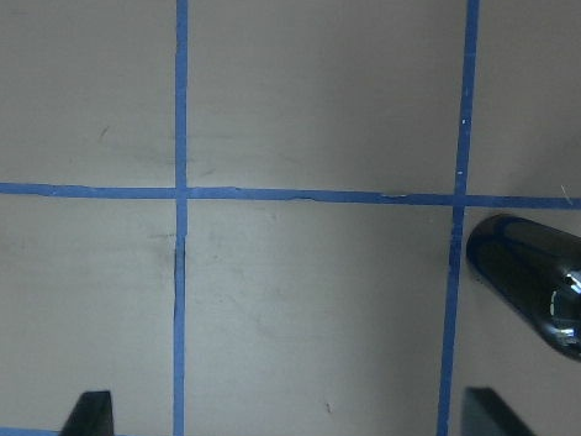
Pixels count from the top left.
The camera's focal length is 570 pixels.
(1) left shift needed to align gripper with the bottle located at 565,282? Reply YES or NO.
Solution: NO.
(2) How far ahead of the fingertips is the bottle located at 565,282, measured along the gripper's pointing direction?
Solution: 6.9 in.
